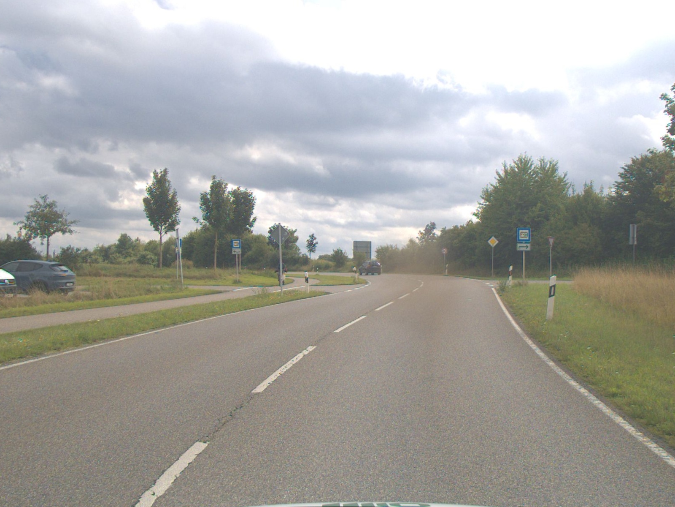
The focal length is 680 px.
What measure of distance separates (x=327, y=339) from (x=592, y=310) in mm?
9823

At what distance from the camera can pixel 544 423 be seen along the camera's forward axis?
635cm

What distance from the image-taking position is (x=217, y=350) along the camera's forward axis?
10.8 metres

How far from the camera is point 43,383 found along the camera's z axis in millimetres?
7770

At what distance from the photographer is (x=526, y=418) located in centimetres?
646

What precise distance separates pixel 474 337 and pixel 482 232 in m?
50.7

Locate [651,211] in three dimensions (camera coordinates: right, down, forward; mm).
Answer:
(21525, -2707, 46571)

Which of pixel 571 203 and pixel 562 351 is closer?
pixel 562 351

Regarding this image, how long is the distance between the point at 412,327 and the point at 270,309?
21.5 feet

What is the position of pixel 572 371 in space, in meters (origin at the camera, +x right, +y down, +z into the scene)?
(3.19, 1.52, 9.25)

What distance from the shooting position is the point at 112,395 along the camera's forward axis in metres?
7.24

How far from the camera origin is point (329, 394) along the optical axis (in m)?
7.38

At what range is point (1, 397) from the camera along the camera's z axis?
7.18 meters

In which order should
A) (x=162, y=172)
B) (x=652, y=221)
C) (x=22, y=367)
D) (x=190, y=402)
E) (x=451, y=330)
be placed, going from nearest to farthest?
(x=190, y=402)
(x=22, y=367)
(x=451, y=330)
(x=652, y=221)
(x=162, y=172)

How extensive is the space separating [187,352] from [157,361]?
100 cm

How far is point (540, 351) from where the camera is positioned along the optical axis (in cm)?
1089

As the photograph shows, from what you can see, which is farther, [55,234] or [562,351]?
[55,234]

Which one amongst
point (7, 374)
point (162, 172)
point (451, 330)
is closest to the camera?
point (7, 374)

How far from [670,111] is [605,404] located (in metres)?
11.7

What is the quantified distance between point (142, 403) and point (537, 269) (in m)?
48.1

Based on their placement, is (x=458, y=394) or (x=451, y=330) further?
(x=451, y=330)

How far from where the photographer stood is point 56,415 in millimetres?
6220

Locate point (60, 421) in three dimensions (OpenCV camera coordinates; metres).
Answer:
(-2.46, 1.42, 6.06)
